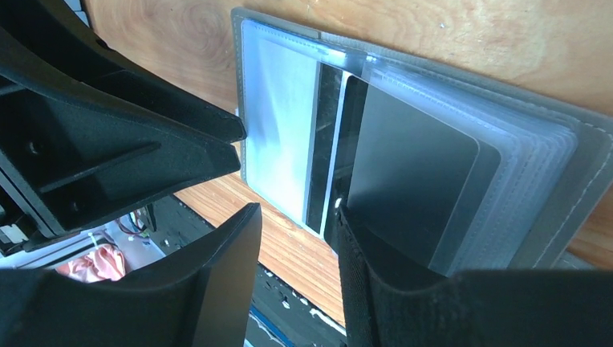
**Question:** Which one is deeper in the image, the spot at pixel x=512, y=238 or the spot at pixel x=91, y=14?
**Answer:** spot at pixel x=91, y=14

**Question:** Distance from the spot at pixel x=265, y=54 to the spot at pixel x=91, y=14? Give it in inches. Digits only.
**Answer:** 11.3

**Question:** Along the viewing direction, how far away is the spot at pixel x=5, y=80? Give it in inches. Digits only.
**Answer:** 4.8

